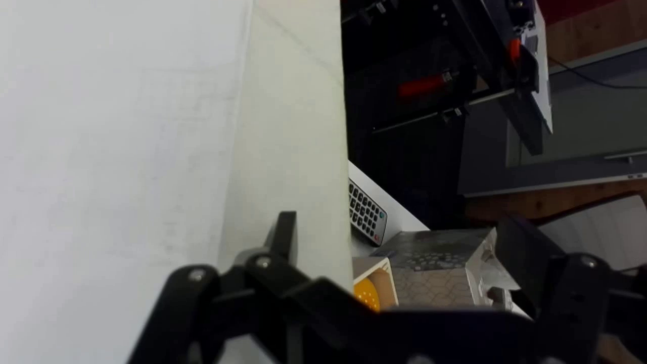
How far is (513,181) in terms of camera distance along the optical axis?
2655 millimetres

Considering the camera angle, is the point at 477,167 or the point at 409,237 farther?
the point at 477,167

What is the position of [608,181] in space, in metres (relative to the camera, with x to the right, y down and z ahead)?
(1.737, -0.015, 2.292)

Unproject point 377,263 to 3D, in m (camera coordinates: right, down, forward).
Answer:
(0.054, 0.084, 0.393)

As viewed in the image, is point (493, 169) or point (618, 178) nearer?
point (618, 178)

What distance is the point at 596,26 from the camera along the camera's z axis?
3.074 m

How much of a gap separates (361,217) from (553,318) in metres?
0.363

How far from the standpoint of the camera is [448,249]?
0.437m

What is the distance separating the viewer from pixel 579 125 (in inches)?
102.73

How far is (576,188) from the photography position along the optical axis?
7.832ft

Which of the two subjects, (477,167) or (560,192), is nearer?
(560,192)

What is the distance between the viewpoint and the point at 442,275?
403mm

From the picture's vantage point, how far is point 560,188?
8.036ft

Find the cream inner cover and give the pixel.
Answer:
[287, 151]

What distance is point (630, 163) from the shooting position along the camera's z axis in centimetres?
226.7

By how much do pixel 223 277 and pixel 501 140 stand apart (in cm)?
313.6

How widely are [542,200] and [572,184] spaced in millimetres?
205

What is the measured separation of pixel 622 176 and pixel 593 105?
25.40 inches
